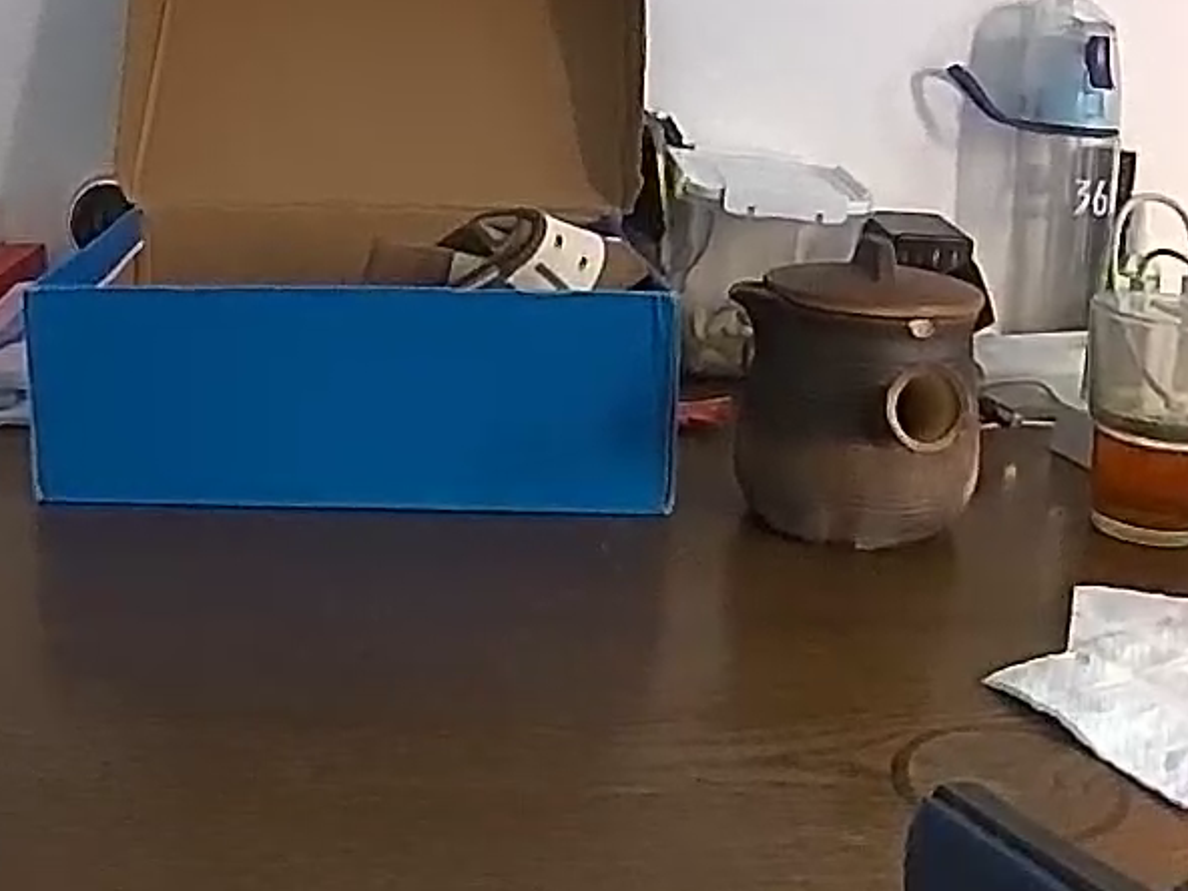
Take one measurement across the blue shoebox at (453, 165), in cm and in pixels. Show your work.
Physical size: about 31.0 cm
Edge pixels: (118, 158), (639, 169)
Size in pixels = sqrt((639 - 118)^2 + (169 - 158)^2) = 521 px
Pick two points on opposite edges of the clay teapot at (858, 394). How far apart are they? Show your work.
Physical size: about 10.4 cm
Edge pixels: (742, 396), (975, 393)
Size in pixels = sqrt((975 - 742)^2 + (396 - 393)^2) = 233 px
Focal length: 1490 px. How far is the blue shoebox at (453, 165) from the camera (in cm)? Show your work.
Distance from the camera = focal length * physical size / size in pixels = 1490 * 31.0 / 521 = 88.7 cm
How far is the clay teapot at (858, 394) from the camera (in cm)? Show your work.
Distance from the camera = focal length * physical size / size in pixels = 1490 * 10.4 / 233 = 66.5 cm
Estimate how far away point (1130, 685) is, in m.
0.488
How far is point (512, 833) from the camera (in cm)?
41.8
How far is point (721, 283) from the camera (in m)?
0.876
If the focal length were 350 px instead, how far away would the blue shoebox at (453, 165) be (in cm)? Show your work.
Distance from the camera = focal length * physical size / size in pixels = 350 * 31.0 / 521 = 20.8 cm
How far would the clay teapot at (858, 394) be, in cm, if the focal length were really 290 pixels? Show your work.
Distance from the camera = focal length * physical size / size in pixels = 290 * 10.4 / 233 = 12.9 cm
